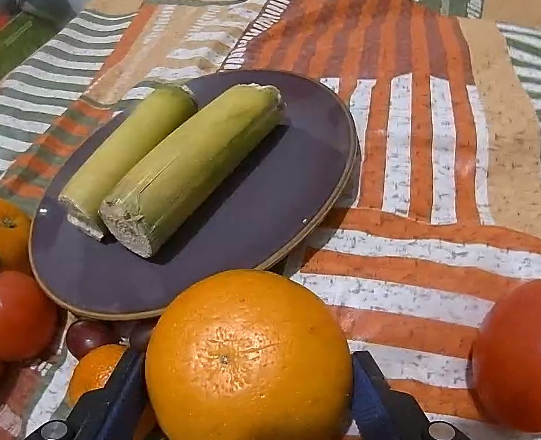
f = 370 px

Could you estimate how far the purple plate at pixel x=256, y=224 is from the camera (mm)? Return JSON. {"result_mm": 162}
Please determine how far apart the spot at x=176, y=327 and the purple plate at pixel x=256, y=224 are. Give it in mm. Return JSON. {"result_mm": 71}
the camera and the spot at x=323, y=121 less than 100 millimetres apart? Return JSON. {"result": false}
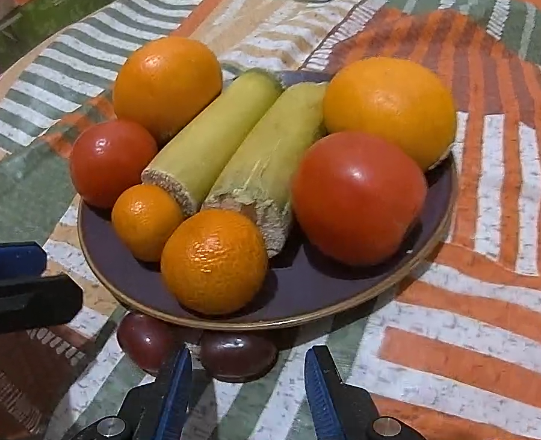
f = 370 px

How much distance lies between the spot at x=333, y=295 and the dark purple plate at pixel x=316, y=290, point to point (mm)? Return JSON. {"result_mm": 8}
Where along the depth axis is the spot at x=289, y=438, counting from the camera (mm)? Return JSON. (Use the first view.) {"result_mm": 87}
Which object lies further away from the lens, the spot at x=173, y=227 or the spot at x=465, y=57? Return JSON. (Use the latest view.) {"result": "spot at x=465, y=57"}
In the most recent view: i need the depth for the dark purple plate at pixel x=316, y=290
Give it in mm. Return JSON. {"result_mm": 131}
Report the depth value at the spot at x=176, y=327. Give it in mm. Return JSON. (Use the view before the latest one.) {"result_mm": 100}
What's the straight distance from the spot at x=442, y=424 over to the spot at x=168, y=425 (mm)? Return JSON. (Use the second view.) {"result_mm": 88}
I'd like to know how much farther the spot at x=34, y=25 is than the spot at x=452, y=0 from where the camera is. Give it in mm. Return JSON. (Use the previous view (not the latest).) {"result_mm": 877}
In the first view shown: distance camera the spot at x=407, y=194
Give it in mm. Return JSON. {"result_mm": 163}
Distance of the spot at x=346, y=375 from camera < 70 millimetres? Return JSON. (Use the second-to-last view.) {"result": false}
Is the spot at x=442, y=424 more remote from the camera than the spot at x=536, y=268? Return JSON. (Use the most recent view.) {"result": false}
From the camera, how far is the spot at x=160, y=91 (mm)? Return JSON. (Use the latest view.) {"result_mm": 178}
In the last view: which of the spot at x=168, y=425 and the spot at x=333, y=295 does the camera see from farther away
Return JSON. {"result": "spot at x=333, y=295"}
